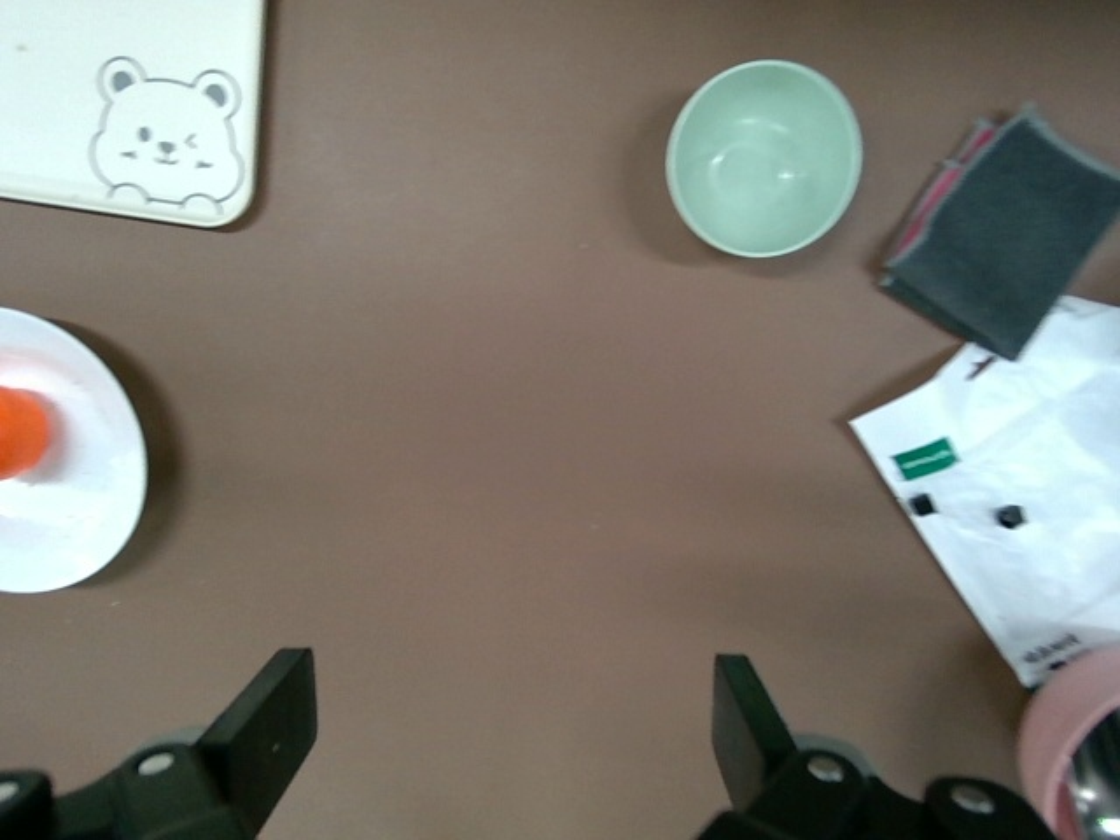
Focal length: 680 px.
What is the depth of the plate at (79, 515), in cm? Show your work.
Actual size ≈ 19.5 cm
Edges: (74, 336), (74, 583)
Size in the image = 583 - 336 = 247 px
Depth = focal length · actual size / size in the image = 680 · 19.5 / 247 = 53.7 cm
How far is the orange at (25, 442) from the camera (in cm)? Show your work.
Actual size ≈ 6.2 cm
Edges: (25, 391), (25, 471)
Size in the image = 471 - 391 = 80 px
Depth = focal length · actual size / size in the image = 680 · 6.2 / 80 = 52.7 cm
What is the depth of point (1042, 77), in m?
0.462
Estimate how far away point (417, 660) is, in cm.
56.4
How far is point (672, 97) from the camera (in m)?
0.477
